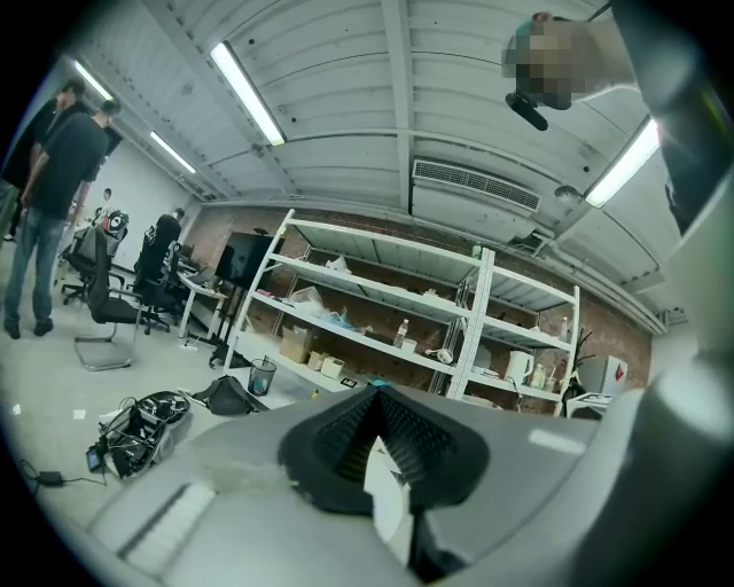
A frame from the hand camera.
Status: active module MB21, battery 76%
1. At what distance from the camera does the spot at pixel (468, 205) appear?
roughly 144 cm
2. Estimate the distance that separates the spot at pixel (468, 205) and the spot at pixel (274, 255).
roughly 192 cm
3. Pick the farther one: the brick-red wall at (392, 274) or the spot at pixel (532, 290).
the brick-red wall at (392, 274)
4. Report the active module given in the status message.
The active module is MB21.
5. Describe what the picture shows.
A fisheye view shows a room with white metal shelves holding assorted items, people near desks and chairs on the left, a black bag on the floor, and a dark gripper part in the foreground.
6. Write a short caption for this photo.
Fisheye view of a busy workshop office
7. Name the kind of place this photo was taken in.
An indoor office or workshop
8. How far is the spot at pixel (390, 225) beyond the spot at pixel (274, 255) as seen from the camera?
roughly 57 cm
